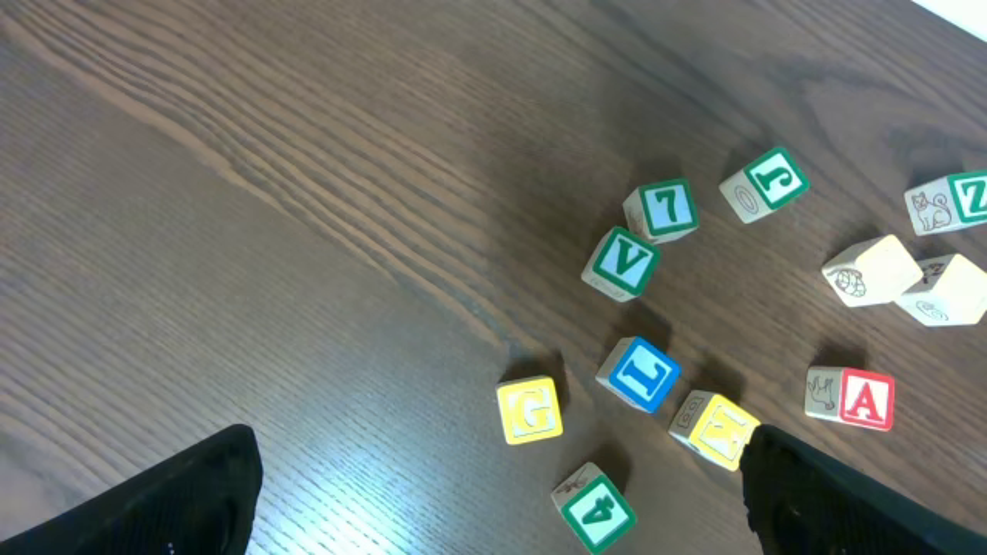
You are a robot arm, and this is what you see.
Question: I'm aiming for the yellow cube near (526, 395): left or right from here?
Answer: right

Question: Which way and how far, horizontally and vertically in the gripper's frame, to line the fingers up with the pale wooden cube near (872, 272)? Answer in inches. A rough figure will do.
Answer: 8 in right; 2 in down

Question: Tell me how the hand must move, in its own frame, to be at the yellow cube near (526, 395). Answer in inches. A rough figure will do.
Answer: 1 in right; 4 in down; 5 in forward

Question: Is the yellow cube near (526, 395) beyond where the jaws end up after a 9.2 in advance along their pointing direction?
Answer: nope

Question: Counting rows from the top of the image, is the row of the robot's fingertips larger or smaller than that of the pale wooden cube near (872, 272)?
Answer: larger

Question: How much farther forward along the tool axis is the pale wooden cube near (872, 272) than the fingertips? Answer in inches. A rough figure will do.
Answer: approximately 7 in

